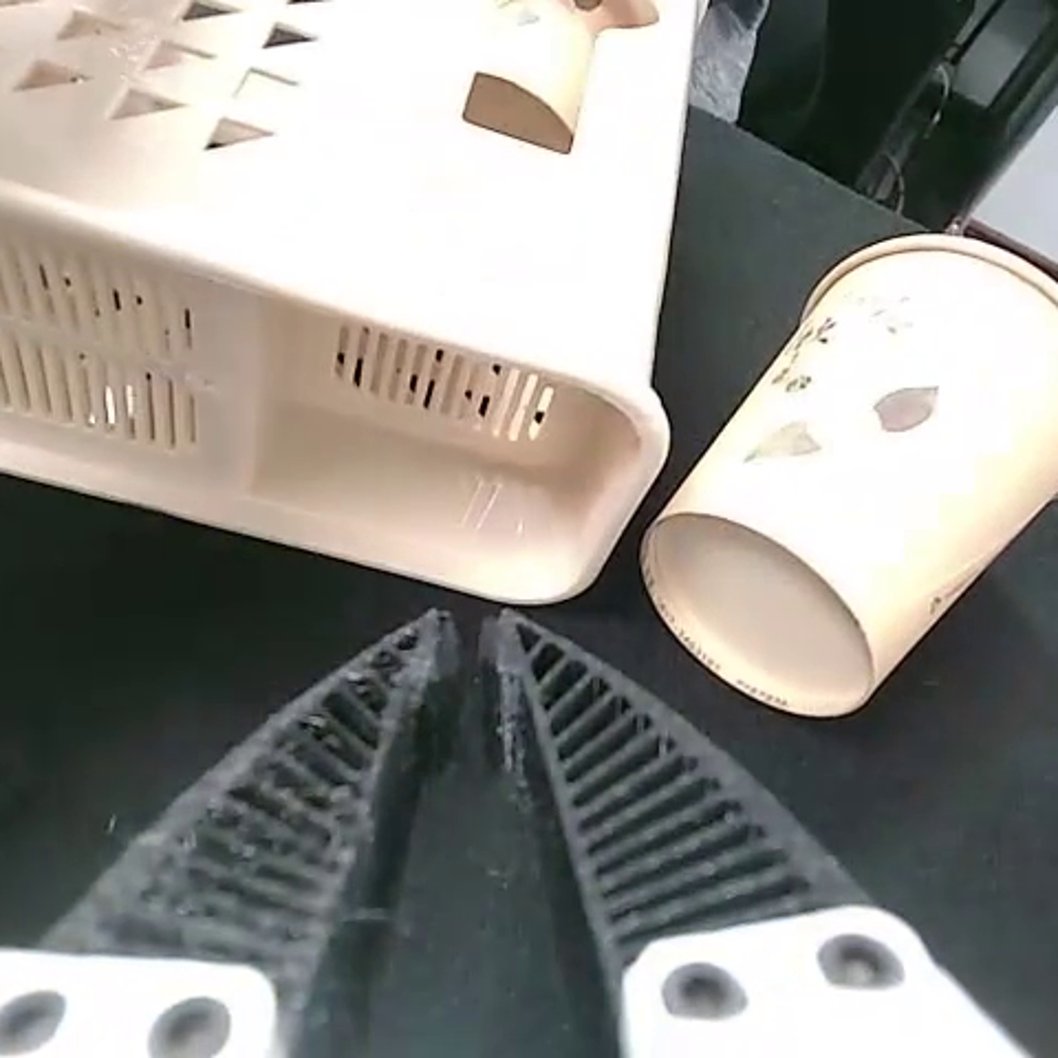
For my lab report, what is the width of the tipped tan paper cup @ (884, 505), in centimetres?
6.0 cm
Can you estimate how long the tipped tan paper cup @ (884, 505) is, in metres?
0.107 m
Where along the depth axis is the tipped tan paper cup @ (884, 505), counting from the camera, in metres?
0.187 m
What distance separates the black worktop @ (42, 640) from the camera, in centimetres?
18.7 cm
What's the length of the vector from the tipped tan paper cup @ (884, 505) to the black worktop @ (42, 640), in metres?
0.158 m
